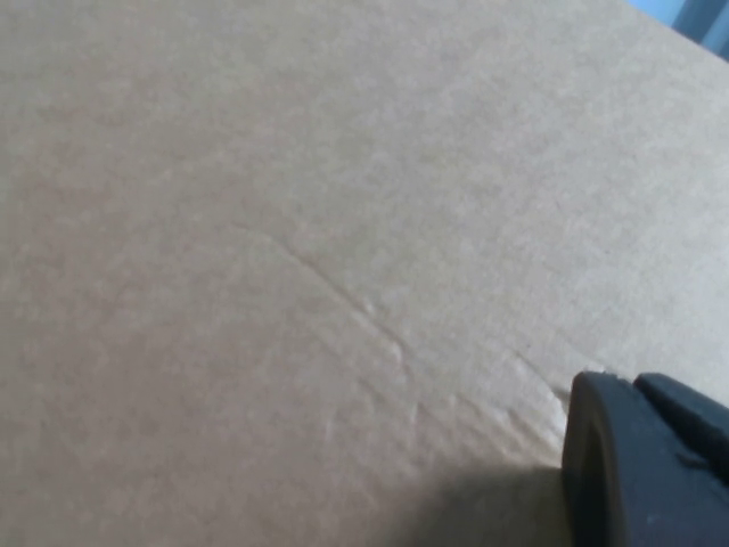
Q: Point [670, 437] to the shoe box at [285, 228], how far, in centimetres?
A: 8.3
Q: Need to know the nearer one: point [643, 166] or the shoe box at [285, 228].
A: shoe box at [285, 228]
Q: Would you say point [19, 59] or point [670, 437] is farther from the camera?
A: point [19, 59]
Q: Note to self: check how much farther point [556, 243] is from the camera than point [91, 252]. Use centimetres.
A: 2.3
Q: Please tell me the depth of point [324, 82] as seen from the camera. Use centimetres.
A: 17.4
